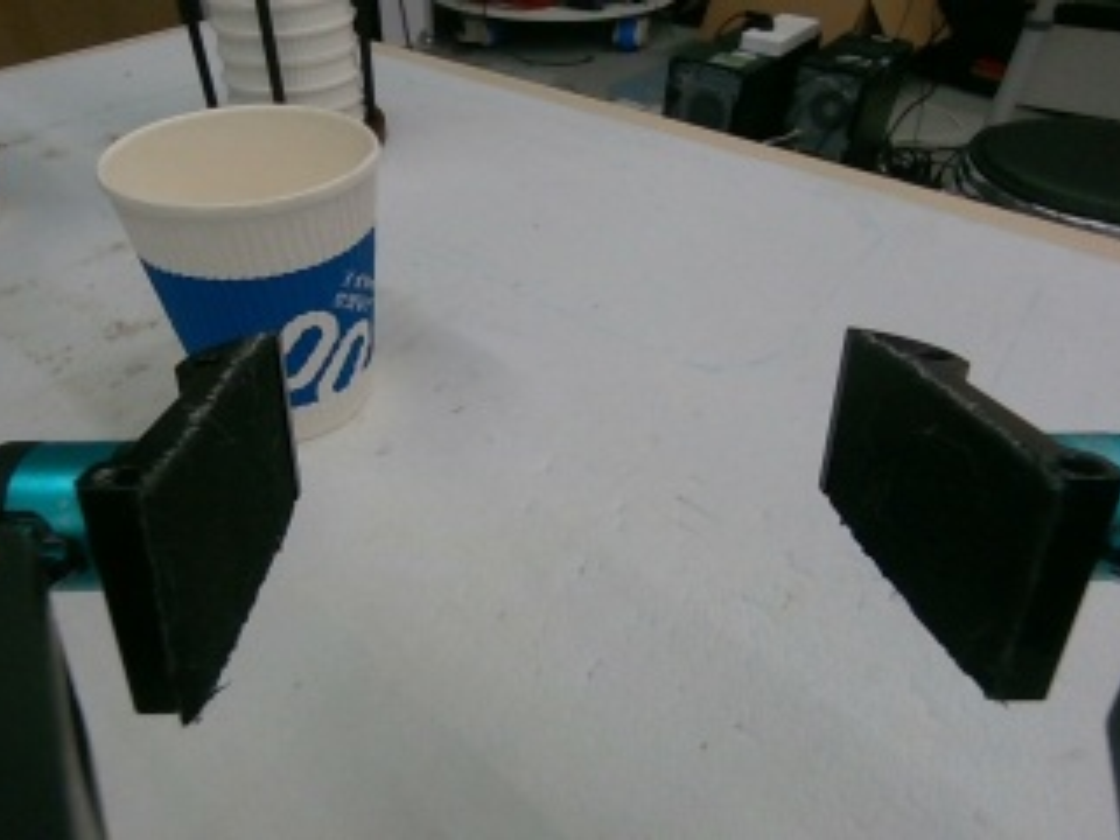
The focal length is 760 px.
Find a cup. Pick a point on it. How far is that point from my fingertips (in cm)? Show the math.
Where the fingertips would meet: pixel (560, 463), depth: about 11.2 cm
Cup: pixel (239, 183), depth: about 25.5 cm
Forward = object depth - fingertip depth = 25.5 - 11.2 = 14.3 cm
Right of the fingertips: about -9.7 cm
Down from the fingertips: about -8.6 cm
Total distance = sqrt(forward^2 + right^2 + down^2) = sqrt(14.3^2 + (-9.7)^2 + (-8.6)^2) = 19.3 cm
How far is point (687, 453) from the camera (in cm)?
25.7
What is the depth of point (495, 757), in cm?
17.9
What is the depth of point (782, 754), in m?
0.179
